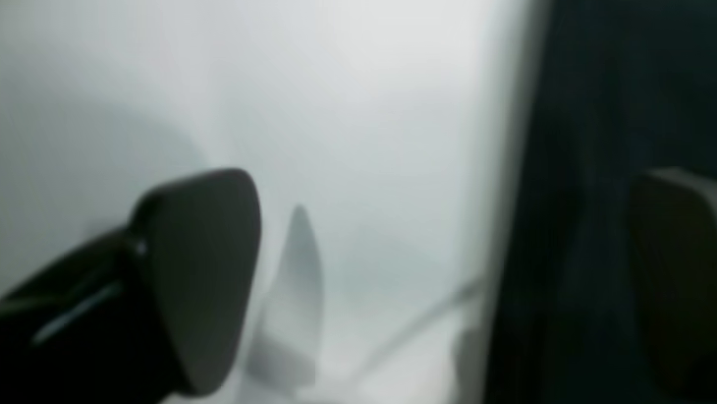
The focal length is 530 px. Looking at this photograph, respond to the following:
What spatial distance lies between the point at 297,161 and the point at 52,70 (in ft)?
0.246

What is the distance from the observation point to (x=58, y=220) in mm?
165

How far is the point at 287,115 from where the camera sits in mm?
155

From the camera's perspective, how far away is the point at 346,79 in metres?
0.152

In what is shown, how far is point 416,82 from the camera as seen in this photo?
0.148m

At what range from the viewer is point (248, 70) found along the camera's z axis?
0.158 m

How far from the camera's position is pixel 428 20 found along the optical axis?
148 mm

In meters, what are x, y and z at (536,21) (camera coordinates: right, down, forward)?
(0.049, -0.050, 0.142)

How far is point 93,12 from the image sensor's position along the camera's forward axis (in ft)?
0.548

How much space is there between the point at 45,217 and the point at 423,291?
0.108 meters

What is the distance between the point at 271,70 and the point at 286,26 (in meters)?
0.013

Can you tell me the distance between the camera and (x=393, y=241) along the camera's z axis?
0.488 ft

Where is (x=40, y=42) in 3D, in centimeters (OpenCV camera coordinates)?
(-8.9, -4.5, 16.9)

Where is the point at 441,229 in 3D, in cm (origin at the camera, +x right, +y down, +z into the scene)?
(2.3, 0.8, 14.6)

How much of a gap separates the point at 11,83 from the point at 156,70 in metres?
0.042

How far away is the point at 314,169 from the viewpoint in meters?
0.153

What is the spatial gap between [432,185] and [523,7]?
0.182ft
